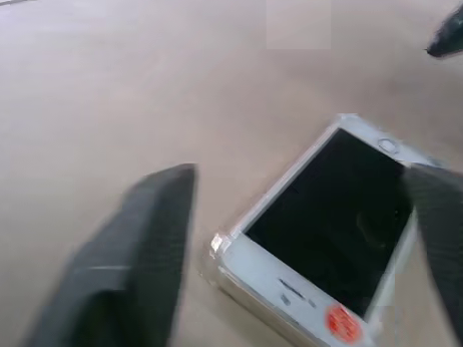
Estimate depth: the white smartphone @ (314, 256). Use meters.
0.139 meters
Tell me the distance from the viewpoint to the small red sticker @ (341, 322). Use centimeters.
12.4 centimeters
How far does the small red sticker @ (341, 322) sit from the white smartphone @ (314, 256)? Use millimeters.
24 millimeters
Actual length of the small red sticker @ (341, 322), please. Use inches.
0.5 inches
